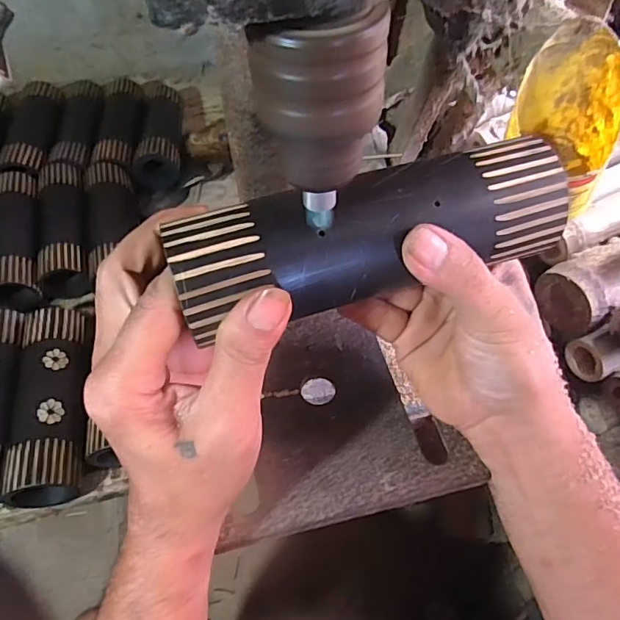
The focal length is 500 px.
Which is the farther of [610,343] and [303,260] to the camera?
[610,343]

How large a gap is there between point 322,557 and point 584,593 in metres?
0.68

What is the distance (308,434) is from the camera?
0.30 m

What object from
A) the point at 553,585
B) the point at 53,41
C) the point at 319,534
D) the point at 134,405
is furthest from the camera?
the point at 319,534

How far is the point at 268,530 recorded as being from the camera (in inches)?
10.46

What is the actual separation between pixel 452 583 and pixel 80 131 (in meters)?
0.86

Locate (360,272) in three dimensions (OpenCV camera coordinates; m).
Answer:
(0.021, -0.016, 0.213)

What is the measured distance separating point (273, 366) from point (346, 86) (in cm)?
20.9

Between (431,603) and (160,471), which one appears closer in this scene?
(160,471)

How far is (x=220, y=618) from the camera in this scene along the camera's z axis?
83.6cm

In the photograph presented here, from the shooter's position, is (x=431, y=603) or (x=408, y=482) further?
(x=431, y=603)

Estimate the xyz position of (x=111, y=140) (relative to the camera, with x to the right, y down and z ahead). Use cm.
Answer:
(-25.9, -22.1, 65.3)

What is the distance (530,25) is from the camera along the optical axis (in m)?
0.43

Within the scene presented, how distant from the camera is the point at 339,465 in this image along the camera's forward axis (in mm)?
287

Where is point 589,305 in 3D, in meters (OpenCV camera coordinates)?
(0.286, -0.005, 0.512)

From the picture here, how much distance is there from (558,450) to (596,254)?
37.1cm

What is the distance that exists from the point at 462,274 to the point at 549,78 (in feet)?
1.11

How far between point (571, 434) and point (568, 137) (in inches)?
13.87

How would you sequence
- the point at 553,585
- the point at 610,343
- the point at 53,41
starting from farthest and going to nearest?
the point at 53,41 > the point at 610,343 > the point at 553,585

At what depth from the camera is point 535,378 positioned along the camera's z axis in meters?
0.23

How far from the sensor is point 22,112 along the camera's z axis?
2.284 feet

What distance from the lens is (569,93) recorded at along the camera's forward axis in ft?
1.51

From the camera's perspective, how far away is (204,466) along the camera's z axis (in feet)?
0.67
